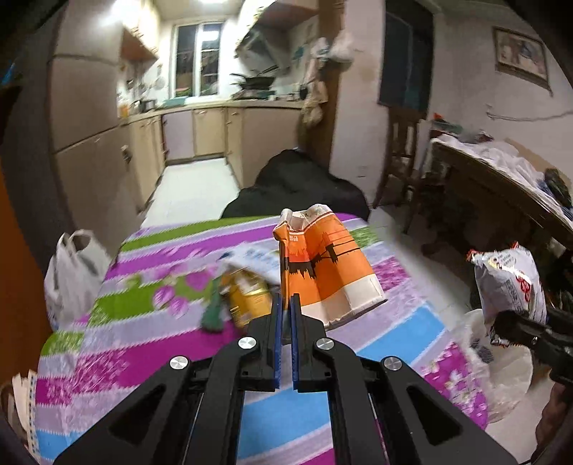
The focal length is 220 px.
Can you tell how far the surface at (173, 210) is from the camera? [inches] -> Its depth is about 64.0in.
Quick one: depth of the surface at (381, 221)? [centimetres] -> I'd say 162.4cm.
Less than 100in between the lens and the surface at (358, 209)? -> yes
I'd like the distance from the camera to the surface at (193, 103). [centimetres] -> The depth is 244.5cm.
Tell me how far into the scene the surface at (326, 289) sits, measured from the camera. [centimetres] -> 13.5cm.
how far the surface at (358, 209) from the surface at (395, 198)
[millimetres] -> approx 825mm
